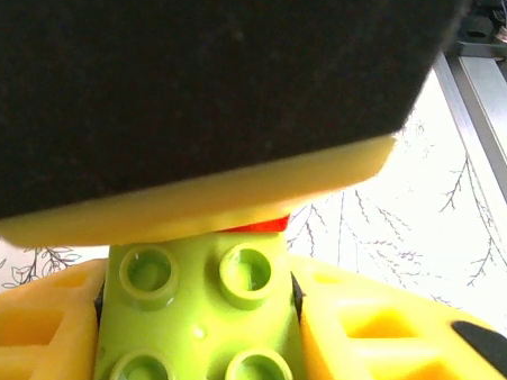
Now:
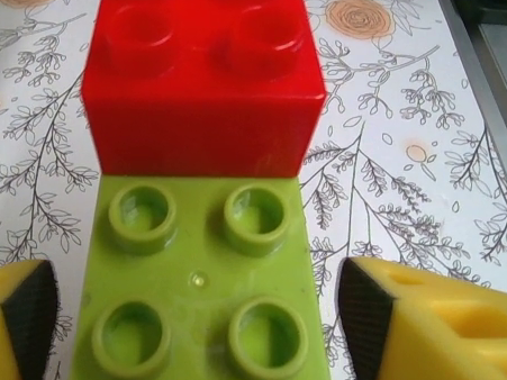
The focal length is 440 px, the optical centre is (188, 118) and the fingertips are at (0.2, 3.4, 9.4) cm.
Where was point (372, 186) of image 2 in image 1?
[360, 216]
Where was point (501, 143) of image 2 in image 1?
[481, 171]
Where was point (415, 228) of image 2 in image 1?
[401, 258]
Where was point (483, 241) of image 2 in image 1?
[467, 269]
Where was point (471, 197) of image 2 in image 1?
[453, 224]
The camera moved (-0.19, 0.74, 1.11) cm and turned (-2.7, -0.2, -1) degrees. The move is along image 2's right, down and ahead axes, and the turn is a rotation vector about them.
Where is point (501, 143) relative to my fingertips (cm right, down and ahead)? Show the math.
In image 1: (481, 171)
Lens distortion: small
With the camera's turn undone = (481, 171) rotated by (2.7, 0.2, 1) degrees = (481, 155)
Disparity in x = 481 - 501 = -20 px
Pixels from centre = 481 - 188 = 293 px
Depth = (focal length × move right - pixels from centre × move ahead) / disparity = (440 × (-0.19) - 293 × 1.11) / (-20) = (-83.6 - 325.23) / (-20) = -408.83 / (-20) = 20.4 cm
Right of the camera ≈ 14.8 cm
Down from the camera ≈ 1.2 cm
Offset = (right, down, depth) - fingertips = (14.8, 1.2, 20.4) - (0.2, 3.4, 9.4) = (14.6, -2.2, 11.0) cm
If I closed now, would that point be between the fingertips? no
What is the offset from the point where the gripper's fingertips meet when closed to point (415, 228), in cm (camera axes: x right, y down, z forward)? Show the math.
In image 1: (401, 258)
Lens distortion: small
With the camera's turn undone = (401, 258) rotated by (2.7, 0.2, 1) degrees = (398, 239)
Disparity in x = 398 - 415 = -17 px
Pixels from centre = 398 - 188 = 210 px
Depth = (focal length × move right - pixels from centre × move ahead) / disparity = (440 × (-0.19) - 210 × 1.11) / (-17) = (-83.6 - 233.1) / (-17) = -316.7 / (-17) = 18.6 cm
Right of the camera = (x - centre x) × depth / focal length = (415 - 188) × 18.6 / 440 = 9.6 cm
Down from the camera = (y - centre y) × depth / focal length = (228 - 118) × 18.6 / 440 = 4.7 cm
Offset = (right, down, depth) - fingertips = (9.6, 4.7, 18.6) - (0.2, 3.4, 9.4) = (9.4, 1.3, 9.2) cm
If I closed now, would that point be between the fingertips? no
